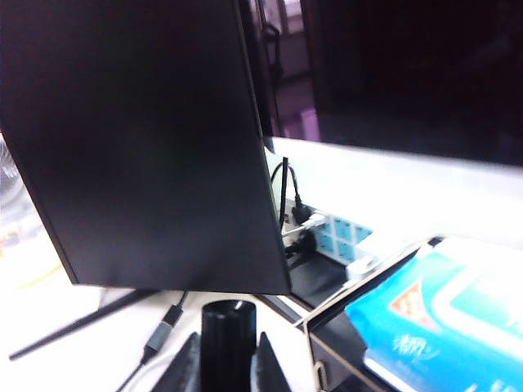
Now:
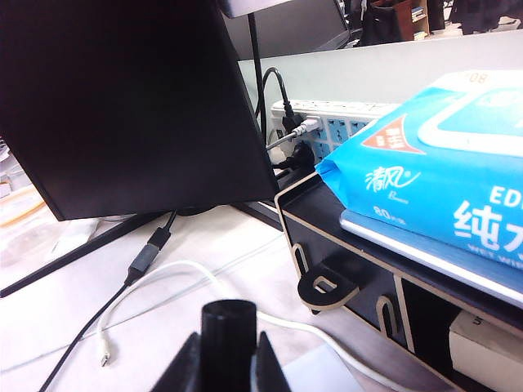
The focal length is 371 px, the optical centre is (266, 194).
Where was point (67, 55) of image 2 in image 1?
[119, 155]
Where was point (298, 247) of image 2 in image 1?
[320, 366]
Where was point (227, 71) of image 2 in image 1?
[262, 190]
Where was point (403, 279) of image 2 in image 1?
out of view
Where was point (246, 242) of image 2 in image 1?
hidden
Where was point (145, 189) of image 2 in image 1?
[165, 270]
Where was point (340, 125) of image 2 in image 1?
[345, 225]
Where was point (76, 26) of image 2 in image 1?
[133, 134]
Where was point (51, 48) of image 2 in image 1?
[105, 146]
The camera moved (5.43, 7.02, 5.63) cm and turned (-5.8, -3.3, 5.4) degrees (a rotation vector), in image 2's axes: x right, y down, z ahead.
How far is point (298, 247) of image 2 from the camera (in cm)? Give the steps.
In image 1: (320, 366)
Lens distortion: small
With the camera's turn undone = (320, 366) rotated by (5.8, 3.3, -5.4) degrees = (353, 317)
Parallax in y = 317 − 247 = 70 px
Pixels from centre = 317 − 194 = 123 px
Depth = (focal length × move down − pixels from centre × move ahead) ÷ parallax = (371 × 7.02 − 123 × 5.63) ÷ 70 = (2604.42 − 692.49) ÷ 70 = 1911.93 ÷ 70 = 27.3 cm
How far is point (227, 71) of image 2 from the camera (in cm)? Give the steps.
In image 1: (262, 190)
Lens distortion: small
With the camera's turn undone = (262, 190) rotated by (5.8, 3.3, -5.4) degrees = (281, 152)
Parallax in y = 152 − 71 = 81 px
Pixels from centre = 152 − 194 = -42 px
Depth = (focal length × move down − pixels from centre × move ahead) ÷ parallax = (371 × 7.02 − (-42) × 5.63) ÷ 81 = (2604.42 − (-236.46)) ÷ 81 = 2840.88 ÷ 81 = 35.1 cm
